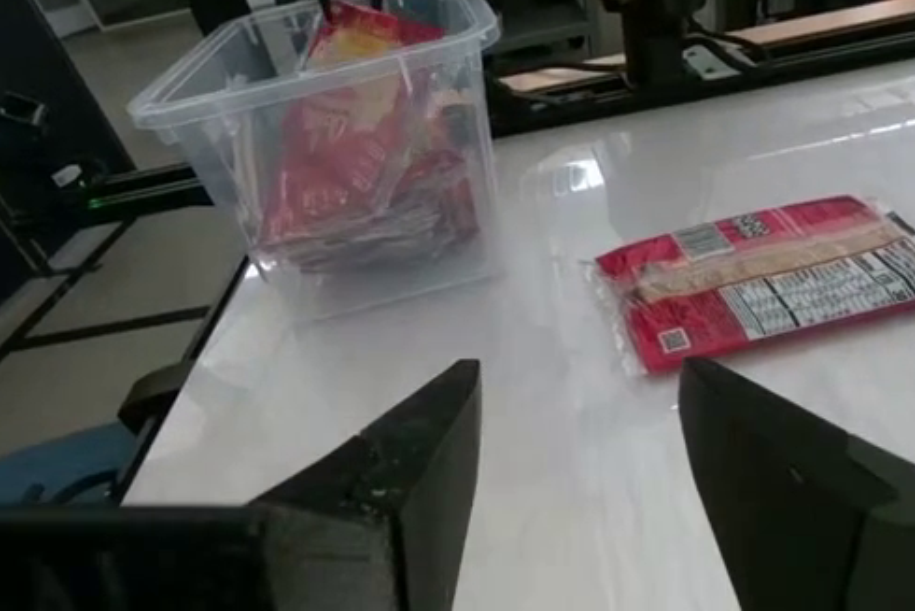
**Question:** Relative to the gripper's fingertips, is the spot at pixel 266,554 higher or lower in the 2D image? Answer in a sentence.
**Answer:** In the 2D image, the spot at pixel 266,554 appears lower than the gripper's fingertips.

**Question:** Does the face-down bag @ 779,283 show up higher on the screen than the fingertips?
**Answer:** Yes.

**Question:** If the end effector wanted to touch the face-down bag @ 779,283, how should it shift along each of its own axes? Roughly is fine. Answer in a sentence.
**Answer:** The gripper should go 5 inches right, 2 inches down and 8 inches forward.

